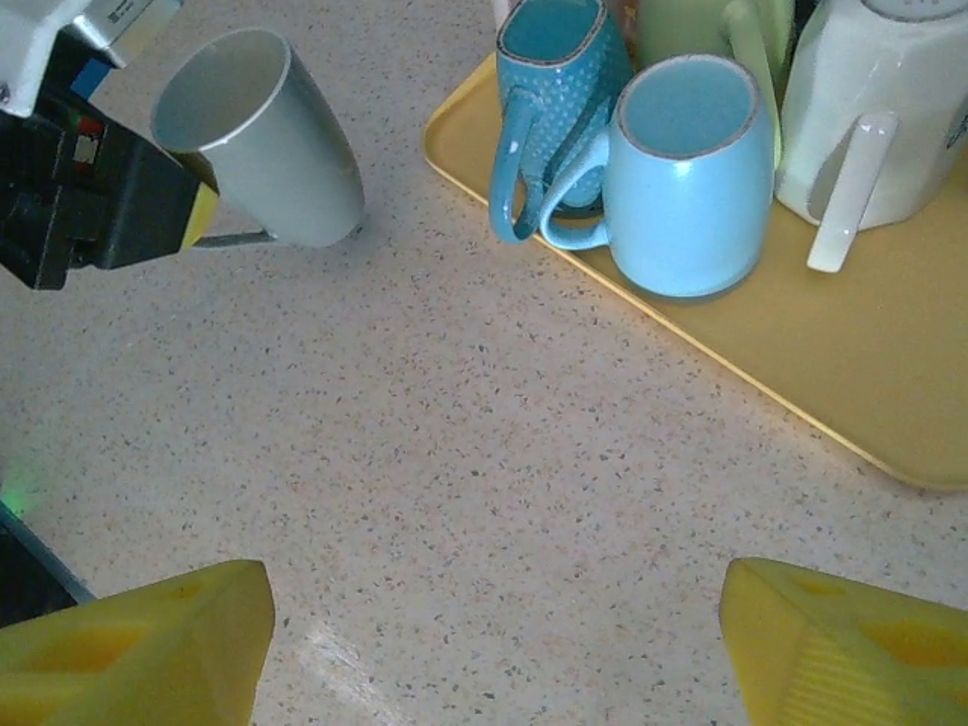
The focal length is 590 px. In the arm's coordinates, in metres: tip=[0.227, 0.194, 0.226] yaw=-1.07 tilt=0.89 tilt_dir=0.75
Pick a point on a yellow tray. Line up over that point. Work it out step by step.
Yellow tray: at (858, 348)
Where the gripper would land: (625, 606)
Error right in the picture ≈ 0.124 m
Error up in the picture ≈ 0.116 m
Picture right, in the arm's axes = (cos(yaw), sin(yaw)) = (cos(-1.07), sin(-1.07)) = (0.480, -0.877)
Picture up, in the arm's axes = (-sin(yaw), cos(yaw)) = (0.877, 0.480)
Move = error right × picture right + error up × picture up = 0.124 × (0.480, -0.877) + 0.116 × (0.877, 0.480) = (0.161, -0.053) m
Target = tip + move = (0.227, 0.194) + (0.161, -0.053) = (0.388, 0.141) m
Distance to move = √(0.161² + (-0.053)²) = 0.169 m
Lined up to begin with (within 0.02 m)? 0.169 ≥ 0.02, so no
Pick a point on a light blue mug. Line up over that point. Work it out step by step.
Light blue mug: at (684, 150)
Where the gripper would land: (625, 606)
Error right in the picture ≈ 0.049 m
Error up in the picture ≈ 0.167 m
Picture right, in the arm's axes = (cos(yaw), sin(yaw)) = (cos(-1.07), sin(-1.07)) = (0.480, -0.877)
Picture up, in the arm's axes = (-sin(yaw), cos(yaw)) = (0.877, 0.480)
Move = error right × picture right + error up × picture up = 0.049 × (0.480, -0.877) + 0.167 × (0.877, 0.480) = (0.170, 0.037) m
Target = tip + move = (0.227, 0.194) + (0.170, 0.037) = (0.397, 0.231) m
Distance to move = √(0.170² + 0.037²) = 0.174 m
Lined up to begin with (within 0.02 m)? 0.174 ≥ 0.02, so no
